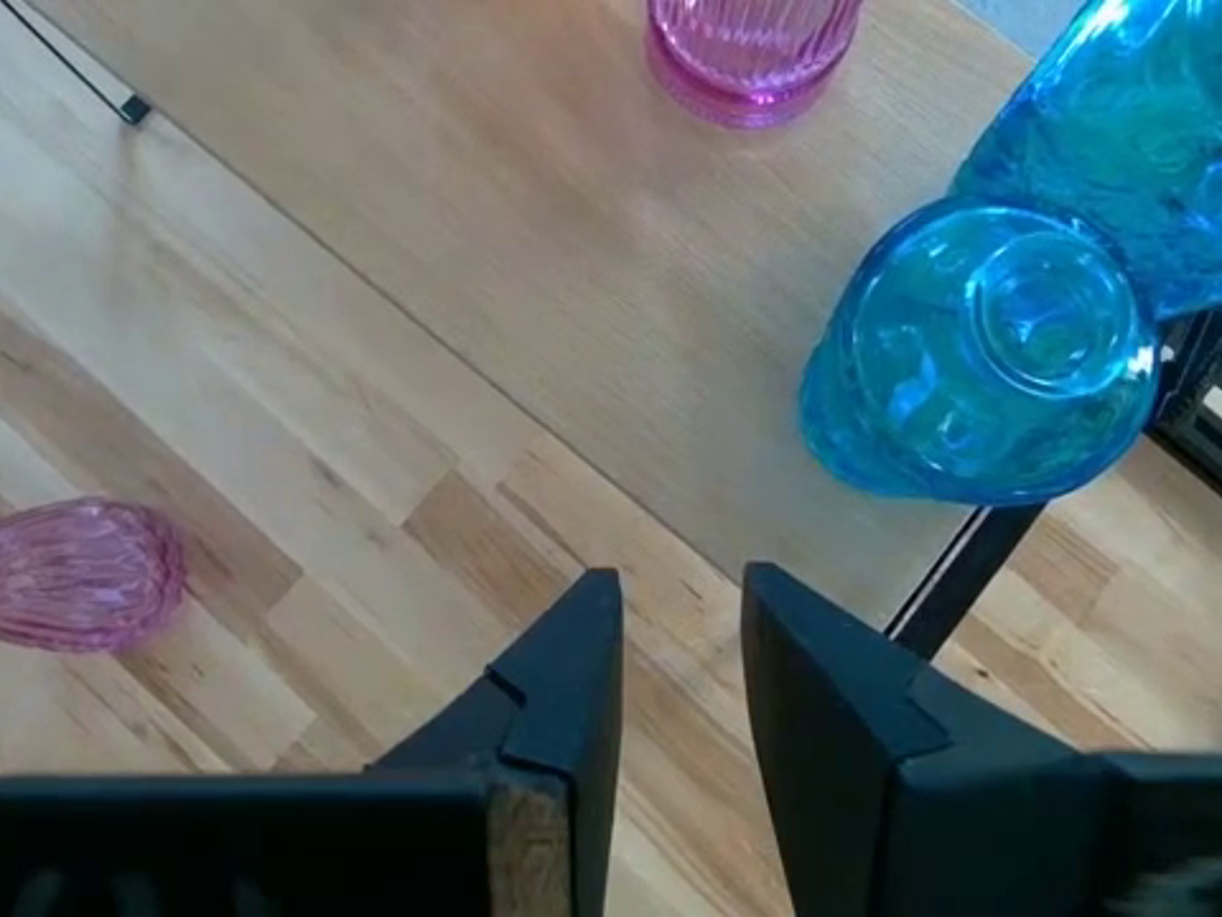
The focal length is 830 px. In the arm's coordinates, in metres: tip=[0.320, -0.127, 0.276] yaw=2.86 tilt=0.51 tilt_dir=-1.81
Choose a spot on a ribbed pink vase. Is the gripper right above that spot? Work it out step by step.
Ribbed pink vase: at (744, 52)
Going straight down, the gripper lands at: (640, 590)
Error right in the picture ≈ 0.027 m
Error up in the picture ≈ 0.155 m
Picture right, in the arm's axes = (cos(yaw), sin(yaw)) = (cos(2.86), sin(2.86)) = (-0.961, 0.278)
Picture up, in the arm's axes = (-sin(yaw), cos(yaw)) = (-0.278, -0.961)
Move = error right × picture right + error up × picture up = 0.027 × (-0.961, 0.278) + 0.155 × (-0.278, -0.961) = (-0.069, -0.141) m
Target = tip + move = (0.320, -0.127) + (-0.069, -0.141) = (0.251, -0.268) m
Distance to move = √((-0.069)² + (-0.141)²) = 0.157 m
Lined up (within 0.02 m)? 0.157 ≥ 0.02, so no
